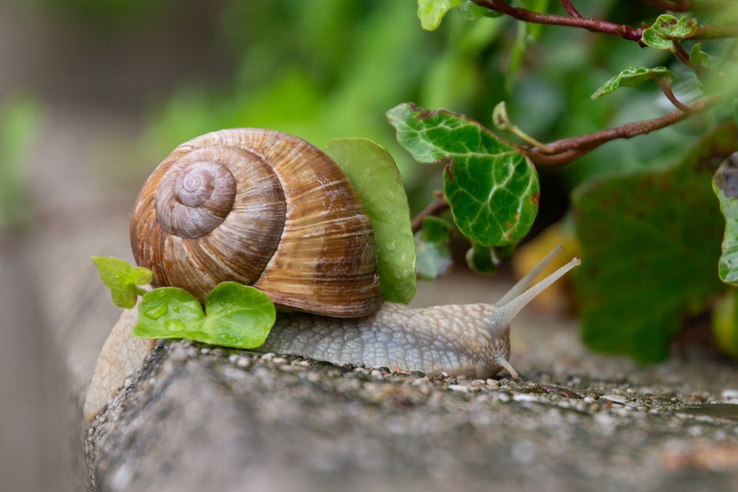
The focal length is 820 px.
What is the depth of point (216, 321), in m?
0.120
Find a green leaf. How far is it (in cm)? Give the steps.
Pixel: (647, 253)
Endpoints: (614, 350), (718, 127)
Size in the image = √((718 - 614)² + (350 - 127)²) = 246 px
Actual size ≈ 5.0 cm
Depth = focal length × actual size / size in the image = 820 × 5.0 / 246 = 16.7 cm
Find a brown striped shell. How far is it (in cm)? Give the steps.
Pixel: (257, 223)
Endpoints: (141, 188), (376, 261)
Size in the image = √((376 - 141)² + (261 - 188)²) = 246 px
Actual size ≈ 3.7 cm
Depth = focal length × actual size / size in the image = 820 × 3.7 / 246 = 12.3 cm
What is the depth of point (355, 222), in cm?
12.6
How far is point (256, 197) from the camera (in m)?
0.125
